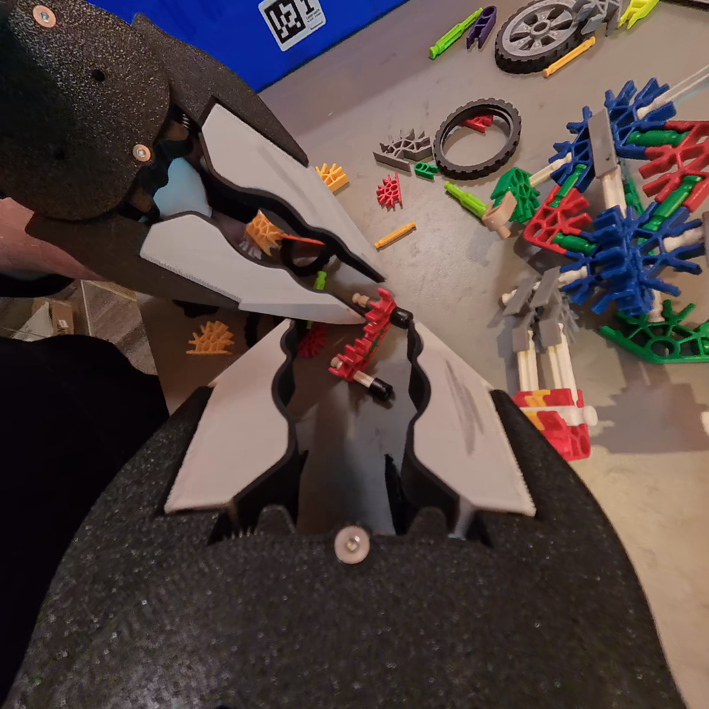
Find the distance between pixel (18, 135) and the camera. Answer in cm.
Answer:
Approximately 9.8 cm.
please estimate depth for pixel (415, 197)
Answer in cm.
Answer:
Depth: 17.8 cm.
distance from camera to pixel (442, 206)? Answer in cm.
Answer:
It's about 17.0 cm away.
Say the depth of pixel (630, 475). Answer in cm.
Answer:
It's 11.1 cm away.
